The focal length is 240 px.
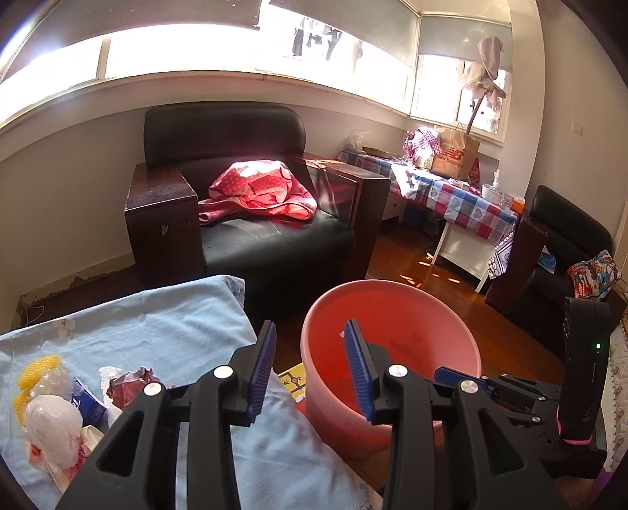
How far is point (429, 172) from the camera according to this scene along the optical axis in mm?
1490

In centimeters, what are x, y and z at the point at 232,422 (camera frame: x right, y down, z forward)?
(-2.6, 5.2, 6.5)

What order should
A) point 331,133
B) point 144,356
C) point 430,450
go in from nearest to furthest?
point 430,450 < point 144,356 < point 331,133

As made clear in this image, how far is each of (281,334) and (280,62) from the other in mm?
1453

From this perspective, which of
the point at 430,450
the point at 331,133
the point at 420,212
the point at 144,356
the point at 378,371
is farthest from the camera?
the point at 420,212

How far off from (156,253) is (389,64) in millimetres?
2218

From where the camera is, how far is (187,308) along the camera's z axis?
29.7cm

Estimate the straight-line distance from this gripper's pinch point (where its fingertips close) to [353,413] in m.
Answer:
0.106

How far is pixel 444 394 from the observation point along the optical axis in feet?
0.232

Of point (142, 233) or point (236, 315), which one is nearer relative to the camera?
point (236, 315)

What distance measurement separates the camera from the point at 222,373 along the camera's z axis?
0.073 meters

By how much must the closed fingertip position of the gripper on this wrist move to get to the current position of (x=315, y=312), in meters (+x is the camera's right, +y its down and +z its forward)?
(0.004, 0.018, 0.147)

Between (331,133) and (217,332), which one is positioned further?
(331,133)

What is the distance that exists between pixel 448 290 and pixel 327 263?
835 mm

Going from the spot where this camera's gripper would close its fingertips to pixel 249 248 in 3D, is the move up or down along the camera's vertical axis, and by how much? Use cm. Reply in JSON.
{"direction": "up", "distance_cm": 8.8}

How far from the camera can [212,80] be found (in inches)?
32.34

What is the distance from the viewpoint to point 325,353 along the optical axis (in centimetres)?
32.3

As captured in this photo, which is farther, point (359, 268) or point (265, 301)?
point (359, 268)

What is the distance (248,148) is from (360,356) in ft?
3.653

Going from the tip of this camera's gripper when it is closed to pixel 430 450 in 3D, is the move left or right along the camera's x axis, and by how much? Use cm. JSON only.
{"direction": "right", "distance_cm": 3.1}

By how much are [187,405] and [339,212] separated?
907mm

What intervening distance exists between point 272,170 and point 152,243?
0.546 m

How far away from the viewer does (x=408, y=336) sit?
0.360 meters

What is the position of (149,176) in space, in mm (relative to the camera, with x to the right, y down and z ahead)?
(-543, -301, 637)

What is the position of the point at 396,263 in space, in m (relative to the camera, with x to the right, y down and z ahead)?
(0.509, -0.016, 1.395)

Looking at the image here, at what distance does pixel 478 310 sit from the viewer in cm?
109.0

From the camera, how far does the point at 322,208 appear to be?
1000mm
